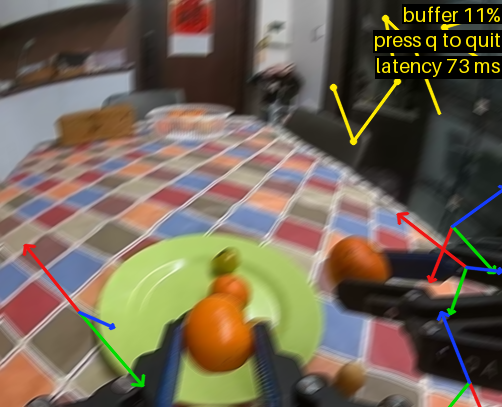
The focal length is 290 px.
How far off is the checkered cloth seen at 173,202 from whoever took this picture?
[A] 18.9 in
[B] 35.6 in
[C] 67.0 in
A
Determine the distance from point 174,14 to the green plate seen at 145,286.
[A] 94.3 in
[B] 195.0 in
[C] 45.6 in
A
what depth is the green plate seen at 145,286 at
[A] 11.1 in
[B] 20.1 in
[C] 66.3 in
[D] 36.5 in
A
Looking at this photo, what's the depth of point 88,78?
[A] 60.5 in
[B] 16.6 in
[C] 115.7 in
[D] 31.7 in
A
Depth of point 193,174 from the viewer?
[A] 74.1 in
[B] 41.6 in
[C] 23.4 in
C
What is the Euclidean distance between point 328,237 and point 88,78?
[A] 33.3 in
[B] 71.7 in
B
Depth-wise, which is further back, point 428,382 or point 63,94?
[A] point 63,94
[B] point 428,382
A
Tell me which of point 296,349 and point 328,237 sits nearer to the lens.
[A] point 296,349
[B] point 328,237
A
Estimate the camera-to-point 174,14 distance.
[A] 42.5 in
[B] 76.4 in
B
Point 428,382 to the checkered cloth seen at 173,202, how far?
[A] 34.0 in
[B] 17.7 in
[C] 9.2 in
B
